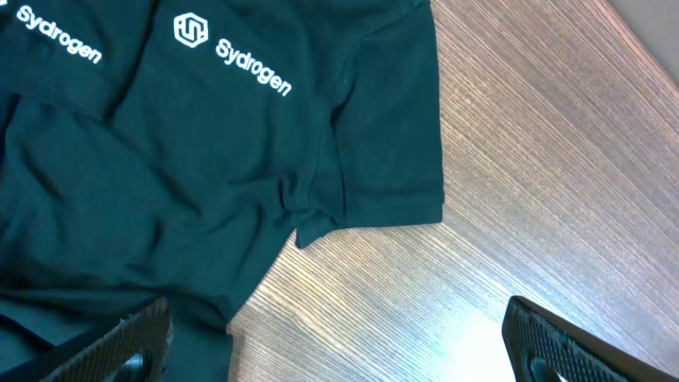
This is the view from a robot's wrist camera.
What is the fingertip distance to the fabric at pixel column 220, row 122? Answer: 189 mm.
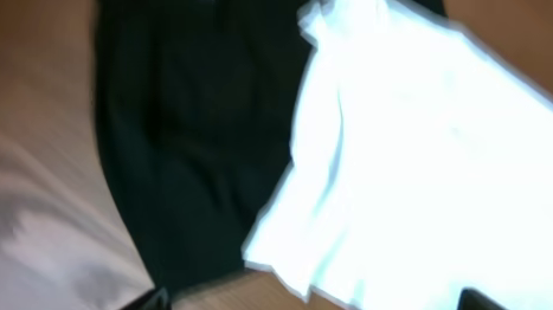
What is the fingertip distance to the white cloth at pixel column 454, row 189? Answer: 340 mm.
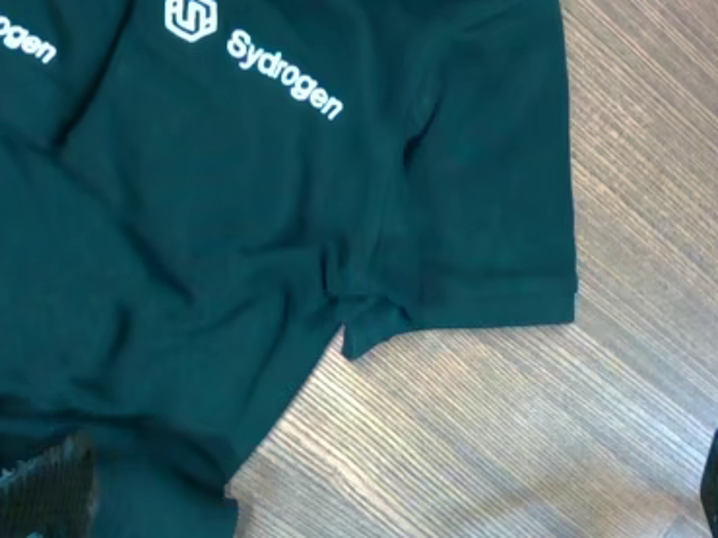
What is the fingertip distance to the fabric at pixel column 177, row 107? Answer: 230 mm.
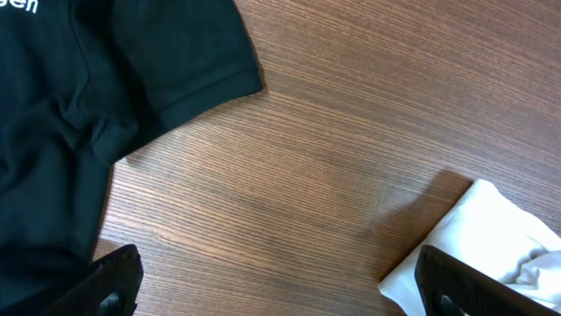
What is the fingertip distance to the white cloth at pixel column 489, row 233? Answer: 233 mm.
